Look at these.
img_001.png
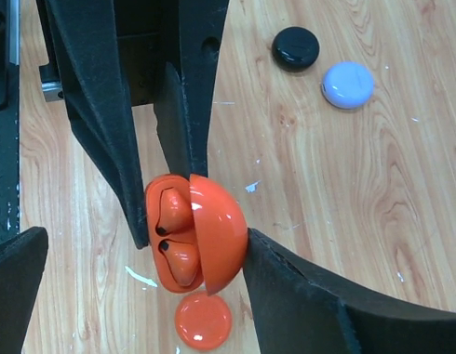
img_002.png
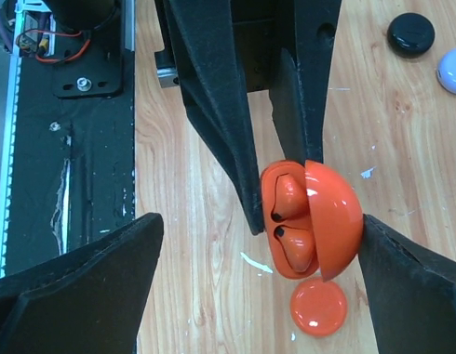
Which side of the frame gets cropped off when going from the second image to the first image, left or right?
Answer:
left
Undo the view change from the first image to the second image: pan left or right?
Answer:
right
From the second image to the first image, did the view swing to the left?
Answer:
no
